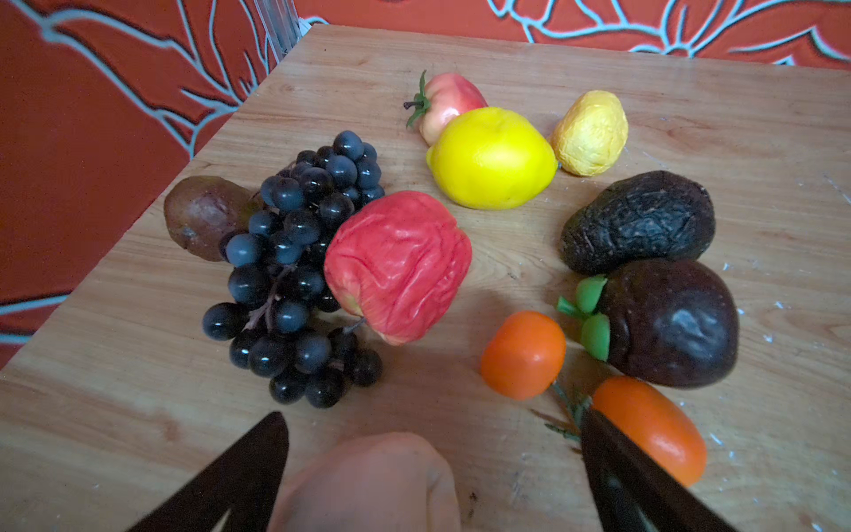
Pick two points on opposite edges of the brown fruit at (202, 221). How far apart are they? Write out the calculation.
True size ~ 4.6 cm
Edge pixels: (186, 249), (226, 180)
Size in the image = sqrt((226 - 186)**2 + (249 - 180)**2) = 80 px
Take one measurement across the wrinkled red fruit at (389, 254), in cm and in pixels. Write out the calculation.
True size ~ 6.4 cm
Edge pixels: (345, 221), (452, 301)
Size in the image = sqrt((452 - 345)**2 + (301 - 221)**2) = 134 px
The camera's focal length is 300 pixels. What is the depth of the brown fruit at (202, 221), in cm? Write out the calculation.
Distance = focal length * true size / size in the image = 300 * 4.6 / 80 = 17.2 cm
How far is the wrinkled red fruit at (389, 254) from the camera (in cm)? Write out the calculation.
Distance = focal length * true size / size in the image = 300 * 6.4 / 134 = 14.3 cm
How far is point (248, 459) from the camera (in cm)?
7.5
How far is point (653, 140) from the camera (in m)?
0.276
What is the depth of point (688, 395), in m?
0.161
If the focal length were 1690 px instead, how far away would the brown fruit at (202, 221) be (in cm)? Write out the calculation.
Distance = focal length * true size / size in the image = 1690 * 4.6 / 80 = 97.2 cm
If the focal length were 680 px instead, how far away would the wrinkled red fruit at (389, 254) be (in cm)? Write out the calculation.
Distance = focal length * true size / size in the image = 680 * 6.4 / 134 = 32.5 cm
